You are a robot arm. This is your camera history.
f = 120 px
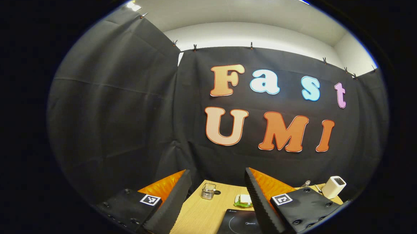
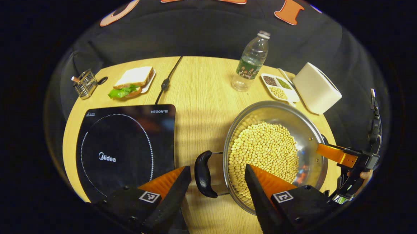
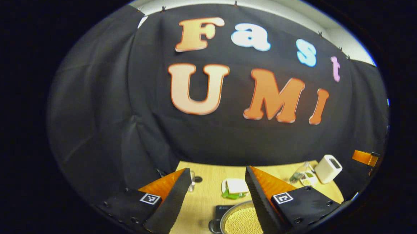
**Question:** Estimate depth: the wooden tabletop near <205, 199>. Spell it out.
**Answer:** Forty-two centimetres

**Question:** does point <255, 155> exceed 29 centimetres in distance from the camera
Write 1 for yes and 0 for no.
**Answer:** 1

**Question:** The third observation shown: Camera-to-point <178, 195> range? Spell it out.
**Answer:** Nine centimetres

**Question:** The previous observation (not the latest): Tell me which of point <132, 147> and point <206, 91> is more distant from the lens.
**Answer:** Point <206, 91>

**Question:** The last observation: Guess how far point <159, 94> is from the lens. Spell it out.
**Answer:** Sixty-five centimetres

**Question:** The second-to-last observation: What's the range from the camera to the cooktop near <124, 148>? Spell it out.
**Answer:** Fifteen centimetres

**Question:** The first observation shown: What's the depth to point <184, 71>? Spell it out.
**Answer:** Ninety-seven centimetres

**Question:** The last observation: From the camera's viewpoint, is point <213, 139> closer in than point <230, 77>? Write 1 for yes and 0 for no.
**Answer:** 0

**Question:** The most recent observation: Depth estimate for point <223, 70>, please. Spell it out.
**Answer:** Fifty-four centimetres

